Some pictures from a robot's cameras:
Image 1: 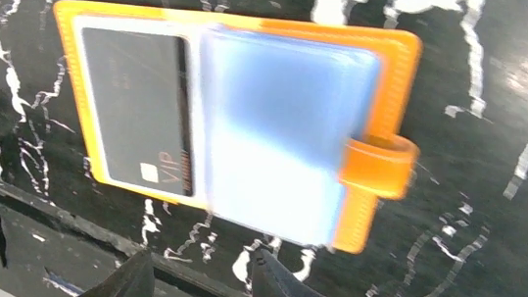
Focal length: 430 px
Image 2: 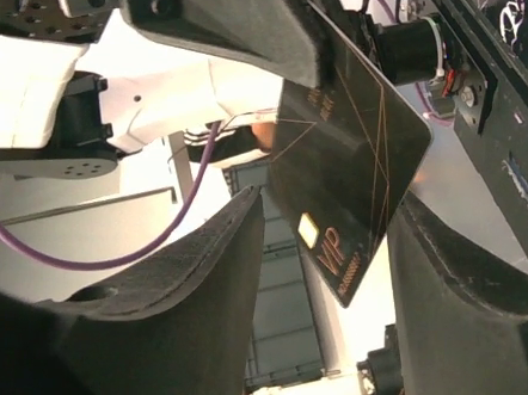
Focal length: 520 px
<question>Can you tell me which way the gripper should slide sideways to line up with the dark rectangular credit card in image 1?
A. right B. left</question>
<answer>B</answer>
